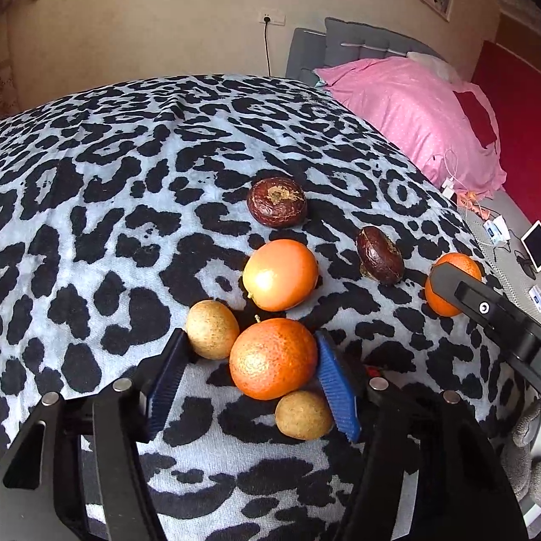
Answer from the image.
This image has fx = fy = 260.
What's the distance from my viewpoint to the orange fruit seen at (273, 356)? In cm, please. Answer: The camera is 9.7 cm from the orange fruit seen at (273, 356).
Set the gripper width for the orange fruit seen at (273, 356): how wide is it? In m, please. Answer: 0.039 m, roughly.
